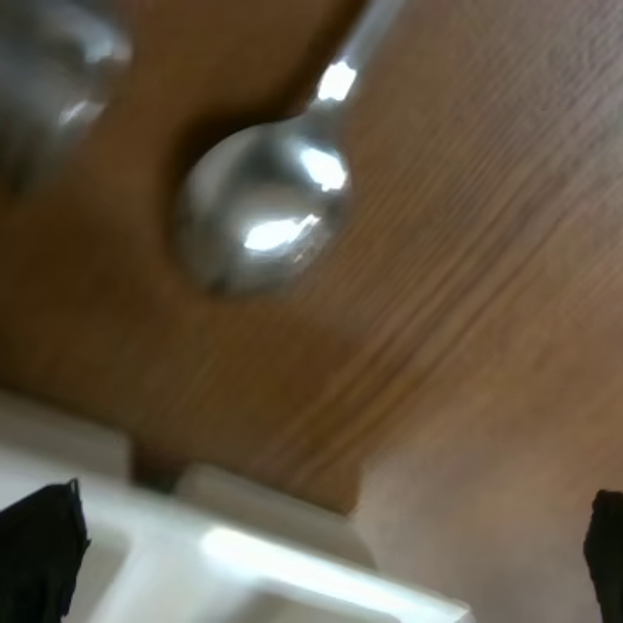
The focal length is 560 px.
end effector tip to the metal utensil near (x=45, y=51) distance - 12.0 centimetres
